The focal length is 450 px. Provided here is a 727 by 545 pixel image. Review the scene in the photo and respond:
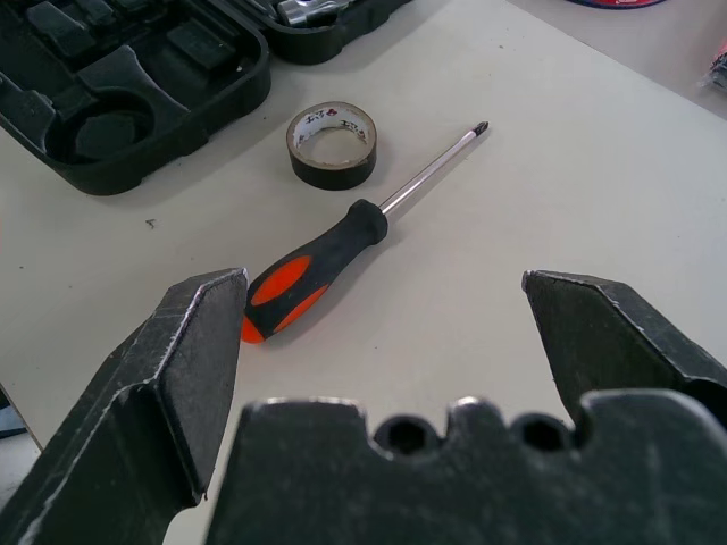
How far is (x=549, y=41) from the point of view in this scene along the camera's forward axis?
319mm

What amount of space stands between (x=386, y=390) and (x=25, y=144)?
0.754 ft

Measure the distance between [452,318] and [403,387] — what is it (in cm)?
4.2

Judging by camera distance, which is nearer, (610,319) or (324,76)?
(610,319)

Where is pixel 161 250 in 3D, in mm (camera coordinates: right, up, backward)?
(-102, 11, -234)

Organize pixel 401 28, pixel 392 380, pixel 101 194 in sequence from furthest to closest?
pixel 401 28, pixel 101 194, pixel 392 380

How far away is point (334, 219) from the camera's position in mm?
247

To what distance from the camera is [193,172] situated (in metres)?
0.261

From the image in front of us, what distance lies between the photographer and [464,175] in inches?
10.22

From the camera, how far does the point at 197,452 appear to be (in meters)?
0.066

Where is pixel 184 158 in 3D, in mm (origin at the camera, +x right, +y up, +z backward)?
(-103, 67, -267)

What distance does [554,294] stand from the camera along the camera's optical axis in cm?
9.0

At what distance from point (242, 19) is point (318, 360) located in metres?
0.218

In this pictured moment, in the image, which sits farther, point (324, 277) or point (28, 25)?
point (28, 25)

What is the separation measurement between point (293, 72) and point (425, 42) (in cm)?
9.5

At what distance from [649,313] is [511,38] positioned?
0.309 m

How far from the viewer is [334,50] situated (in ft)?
0.991

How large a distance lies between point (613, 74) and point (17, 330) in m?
0.386

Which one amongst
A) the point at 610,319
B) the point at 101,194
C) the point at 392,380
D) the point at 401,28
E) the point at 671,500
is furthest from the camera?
the point at 401,28

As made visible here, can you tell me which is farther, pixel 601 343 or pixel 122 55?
pixel 122 55

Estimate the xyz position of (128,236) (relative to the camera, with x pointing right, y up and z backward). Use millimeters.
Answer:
(-121, 18, -238)

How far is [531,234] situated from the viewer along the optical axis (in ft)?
0.793

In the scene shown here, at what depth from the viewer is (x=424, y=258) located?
23.3 cm
